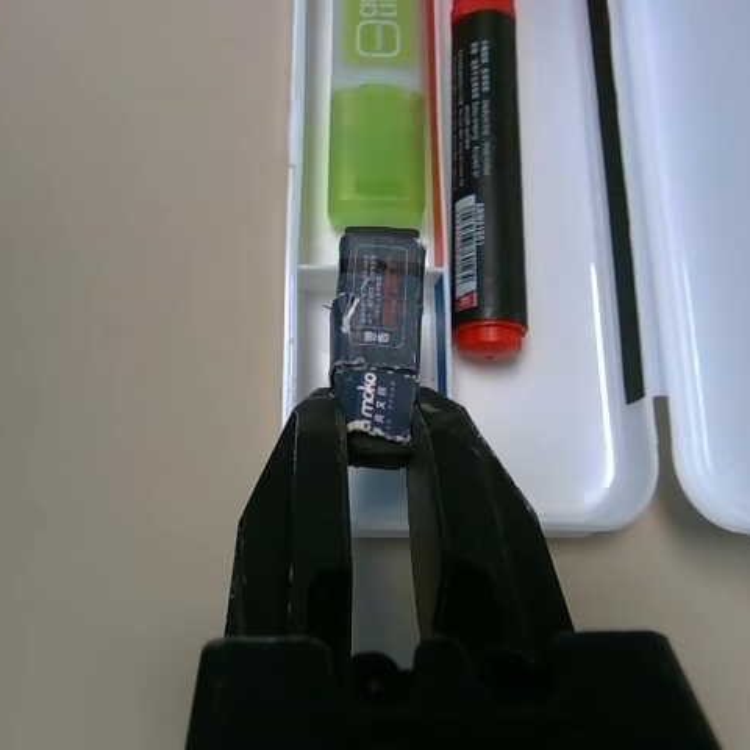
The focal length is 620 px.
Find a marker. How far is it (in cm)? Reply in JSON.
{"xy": [488, 235], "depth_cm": 14.9}
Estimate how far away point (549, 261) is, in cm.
16.0
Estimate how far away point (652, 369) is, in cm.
14.7
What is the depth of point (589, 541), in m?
0.148
